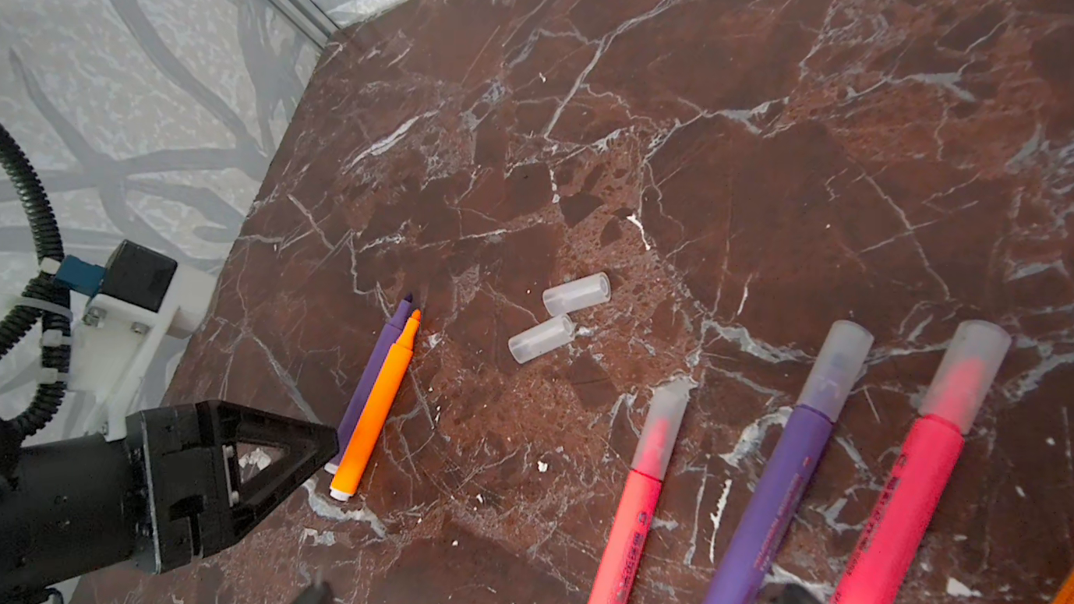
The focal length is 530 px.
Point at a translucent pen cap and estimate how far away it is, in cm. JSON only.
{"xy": [979, 346], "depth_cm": 18.5}
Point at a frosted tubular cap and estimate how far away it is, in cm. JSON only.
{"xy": [589, 291], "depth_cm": 28.8}
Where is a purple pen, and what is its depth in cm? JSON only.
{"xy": [843, 352], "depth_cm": 20.8}
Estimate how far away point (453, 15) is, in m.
0.52
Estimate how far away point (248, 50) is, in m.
0.66
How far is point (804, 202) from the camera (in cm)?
25.2
